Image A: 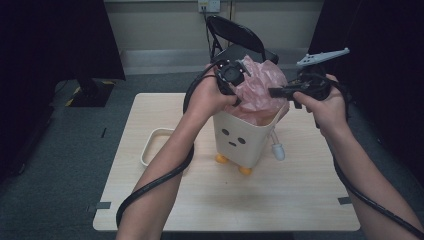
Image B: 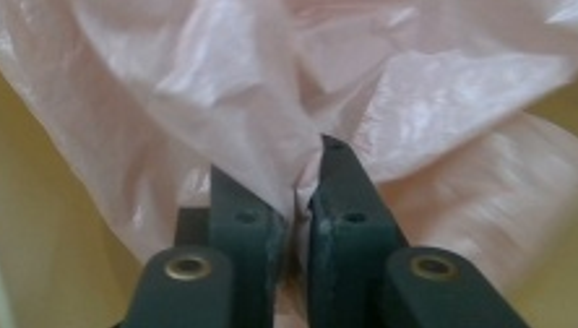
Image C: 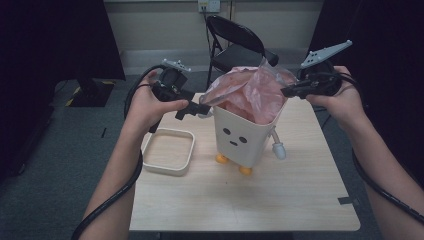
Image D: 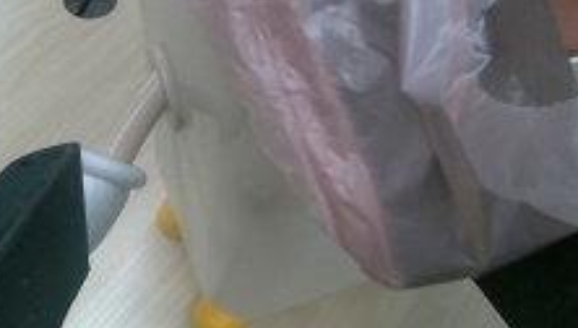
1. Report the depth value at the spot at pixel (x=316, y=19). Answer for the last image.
The spot at pixel (x=316, y=19) sits about 2.7 inches away.
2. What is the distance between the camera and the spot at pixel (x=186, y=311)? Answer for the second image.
Somewhere near 2.5 inches.
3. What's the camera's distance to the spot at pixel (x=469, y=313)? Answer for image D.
The depth is 17.1 inches.
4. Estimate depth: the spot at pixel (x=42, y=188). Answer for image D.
Approximately 3.2 inches.
